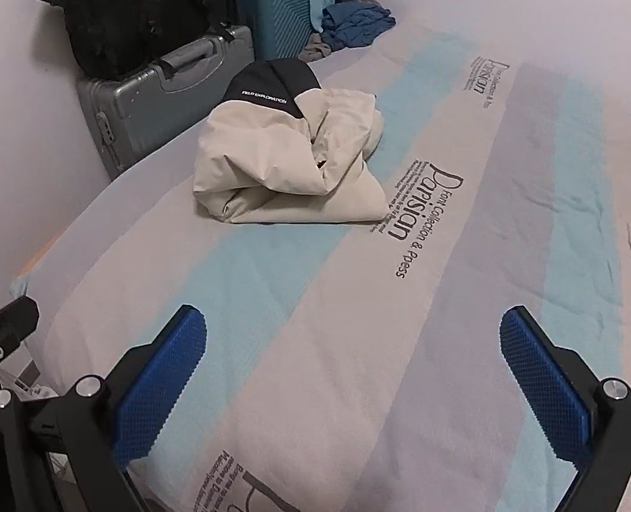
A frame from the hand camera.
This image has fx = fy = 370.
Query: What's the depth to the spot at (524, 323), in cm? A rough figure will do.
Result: 9cm
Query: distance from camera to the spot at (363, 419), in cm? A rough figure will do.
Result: 35cm
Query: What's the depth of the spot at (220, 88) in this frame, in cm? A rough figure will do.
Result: 84cm
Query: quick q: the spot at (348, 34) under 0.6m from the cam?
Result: no
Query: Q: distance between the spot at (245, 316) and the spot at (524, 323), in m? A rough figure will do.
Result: 0.37m
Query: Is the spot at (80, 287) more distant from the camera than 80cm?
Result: no
